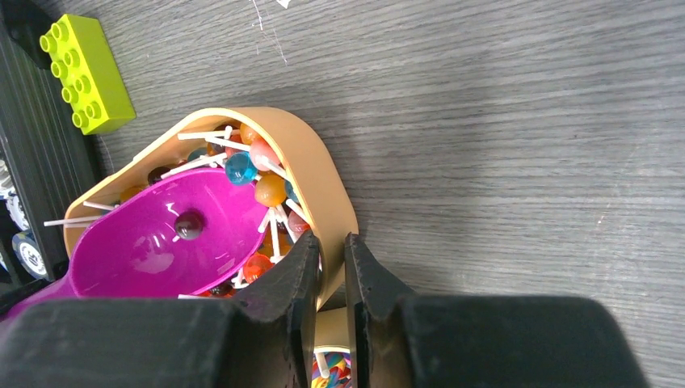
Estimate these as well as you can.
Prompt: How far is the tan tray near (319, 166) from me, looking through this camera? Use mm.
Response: Approximately 144 millimeters.

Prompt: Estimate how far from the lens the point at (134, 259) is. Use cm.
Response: I'd estimate 19.7 centimeters.

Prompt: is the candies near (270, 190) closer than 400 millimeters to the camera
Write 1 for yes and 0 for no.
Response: 1

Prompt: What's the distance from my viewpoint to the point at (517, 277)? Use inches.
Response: I'd say 5.7 inches.

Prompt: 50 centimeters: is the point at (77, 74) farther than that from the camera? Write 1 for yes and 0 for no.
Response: 0

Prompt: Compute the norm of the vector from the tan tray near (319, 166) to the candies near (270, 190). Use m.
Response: roughly 0.026 meters

